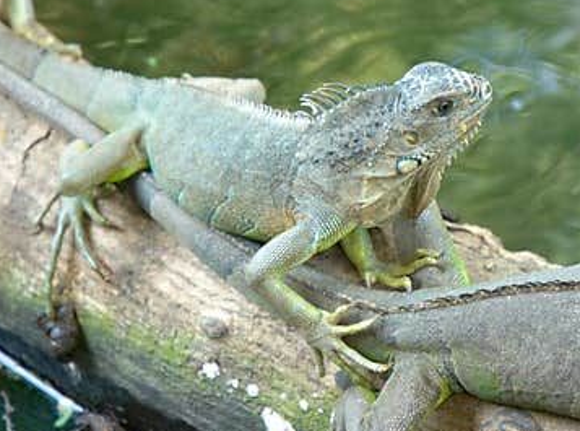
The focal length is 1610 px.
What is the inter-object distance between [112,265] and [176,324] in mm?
289

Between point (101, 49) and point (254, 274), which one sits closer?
point (254, 274)

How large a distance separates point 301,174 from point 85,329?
3.33ft

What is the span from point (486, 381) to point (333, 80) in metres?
2.72

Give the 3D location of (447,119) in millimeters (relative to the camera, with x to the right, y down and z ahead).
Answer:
(424, -258, 4326)

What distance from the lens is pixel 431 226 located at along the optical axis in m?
4.75

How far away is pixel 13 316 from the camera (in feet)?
17.5

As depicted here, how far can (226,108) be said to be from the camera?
4.87m

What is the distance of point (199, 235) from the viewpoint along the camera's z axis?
189 inches

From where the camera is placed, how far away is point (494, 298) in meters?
4.29

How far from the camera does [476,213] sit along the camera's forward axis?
6123 millimetres

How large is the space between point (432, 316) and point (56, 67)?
66.1 inches

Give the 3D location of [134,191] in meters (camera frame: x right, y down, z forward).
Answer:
(-0.49, -0.08, 5.07)

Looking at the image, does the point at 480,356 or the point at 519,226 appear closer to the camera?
the point at 480,356

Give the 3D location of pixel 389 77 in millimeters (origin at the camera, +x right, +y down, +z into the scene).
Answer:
(414, -576, 6720)

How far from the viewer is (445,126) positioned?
433 cm

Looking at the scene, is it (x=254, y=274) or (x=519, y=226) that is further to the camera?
(x=519, y=226)

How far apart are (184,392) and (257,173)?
0.77 metres

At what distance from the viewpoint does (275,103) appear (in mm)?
6639

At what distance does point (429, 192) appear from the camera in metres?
4.61

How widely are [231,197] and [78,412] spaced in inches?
46.2
